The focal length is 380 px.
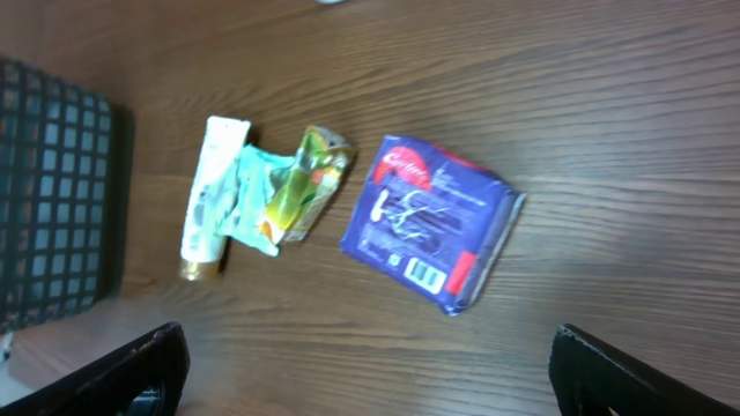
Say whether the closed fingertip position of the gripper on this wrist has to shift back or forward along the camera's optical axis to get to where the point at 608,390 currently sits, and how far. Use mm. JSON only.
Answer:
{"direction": "back", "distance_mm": 22}

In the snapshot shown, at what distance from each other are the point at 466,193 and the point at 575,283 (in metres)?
0.12

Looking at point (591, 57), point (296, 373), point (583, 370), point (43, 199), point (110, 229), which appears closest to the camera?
point (583, 370)

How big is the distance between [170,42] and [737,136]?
0.71 meters

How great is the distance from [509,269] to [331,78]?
29.4 centimetres

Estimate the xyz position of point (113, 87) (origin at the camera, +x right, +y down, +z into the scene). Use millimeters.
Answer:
(-457, -215, 672)

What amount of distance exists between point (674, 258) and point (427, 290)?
0.19 m

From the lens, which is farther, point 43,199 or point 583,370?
point 43,199

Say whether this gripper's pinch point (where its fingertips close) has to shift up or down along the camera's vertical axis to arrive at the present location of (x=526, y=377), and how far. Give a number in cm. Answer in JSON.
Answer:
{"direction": "down", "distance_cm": 11.7}

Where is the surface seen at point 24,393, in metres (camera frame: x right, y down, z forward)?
(-0.686, 0.377, 0.749)

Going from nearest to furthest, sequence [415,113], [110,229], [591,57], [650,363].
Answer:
[650,363] < [591,57] < [415,113] < [110,229]

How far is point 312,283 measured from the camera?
44.1cm

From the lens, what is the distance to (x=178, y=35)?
59.4cm

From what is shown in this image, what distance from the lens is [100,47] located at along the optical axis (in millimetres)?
703

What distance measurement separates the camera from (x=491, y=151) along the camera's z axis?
1.169ft

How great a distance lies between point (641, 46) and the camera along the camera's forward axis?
0.31 m

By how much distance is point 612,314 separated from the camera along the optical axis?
0.995 ft

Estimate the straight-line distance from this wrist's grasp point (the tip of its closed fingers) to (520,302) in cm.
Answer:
28.3

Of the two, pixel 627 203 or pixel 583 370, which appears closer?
pixel 583 370

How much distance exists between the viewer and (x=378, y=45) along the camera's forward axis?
42.1cm

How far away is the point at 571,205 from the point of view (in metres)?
0.32

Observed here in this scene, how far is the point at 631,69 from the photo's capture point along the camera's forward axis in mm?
308

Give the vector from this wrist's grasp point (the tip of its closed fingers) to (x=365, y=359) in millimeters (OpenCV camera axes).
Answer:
(0, 131, 308)

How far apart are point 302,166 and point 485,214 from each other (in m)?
0.19

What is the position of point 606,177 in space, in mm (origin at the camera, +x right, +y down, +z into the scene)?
(201, -24, 311)

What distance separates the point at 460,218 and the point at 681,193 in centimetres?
16.9

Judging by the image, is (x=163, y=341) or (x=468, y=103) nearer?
(x=163, y=341)
